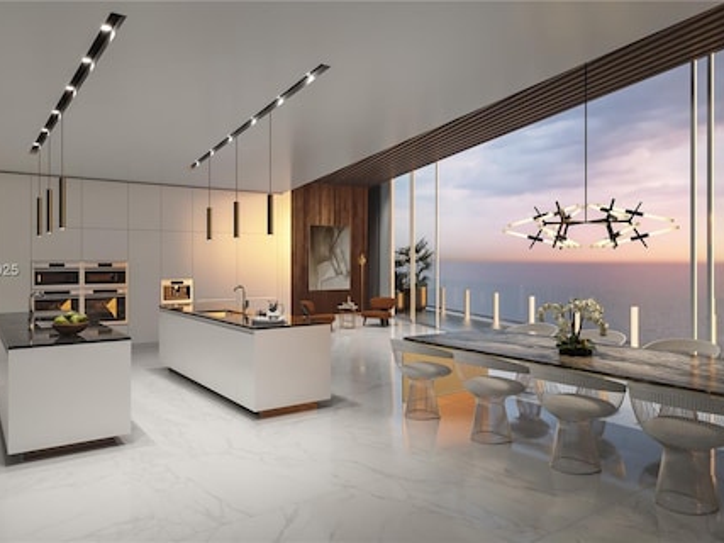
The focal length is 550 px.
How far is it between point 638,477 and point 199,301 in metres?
7.68

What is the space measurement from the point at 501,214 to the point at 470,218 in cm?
80

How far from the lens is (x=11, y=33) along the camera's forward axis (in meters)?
3.40

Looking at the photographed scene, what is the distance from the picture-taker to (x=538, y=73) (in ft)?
14.0

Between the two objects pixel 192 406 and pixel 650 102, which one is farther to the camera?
pixel 650 102

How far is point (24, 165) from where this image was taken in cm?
751

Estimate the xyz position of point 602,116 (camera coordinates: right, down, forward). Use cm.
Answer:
(311, -201, 723)

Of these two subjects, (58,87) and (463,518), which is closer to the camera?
(463,518)

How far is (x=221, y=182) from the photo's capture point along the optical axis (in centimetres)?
936

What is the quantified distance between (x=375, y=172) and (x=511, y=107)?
499cm

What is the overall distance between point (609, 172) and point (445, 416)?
4.21 m

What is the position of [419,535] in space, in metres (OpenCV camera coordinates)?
(0.30, 1.39, 2.90)

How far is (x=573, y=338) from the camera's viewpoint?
4426 mm

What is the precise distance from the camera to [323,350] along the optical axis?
5.44 meters

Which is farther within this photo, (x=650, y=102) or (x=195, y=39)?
(x=650, y=102)

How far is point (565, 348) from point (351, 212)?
8972 mm

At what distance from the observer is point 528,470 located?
3818mm

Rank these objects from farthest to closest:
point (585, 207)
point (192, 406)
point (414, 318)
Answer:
point (414, 318) → point (192, 406) → point (585, 207)

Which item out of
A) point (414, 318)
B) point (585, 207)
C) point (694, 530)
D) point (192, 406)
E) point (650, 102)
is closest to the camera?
point (694, 530)

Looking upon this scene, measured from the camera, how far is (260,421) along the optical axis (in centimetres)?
498

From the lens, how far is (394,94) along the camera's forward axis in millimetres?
4770

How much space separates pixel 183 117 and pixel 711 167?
5.34 meters

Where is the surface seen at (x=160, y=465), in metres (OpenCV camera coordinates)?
(-1.44, 1.38, 3.87)
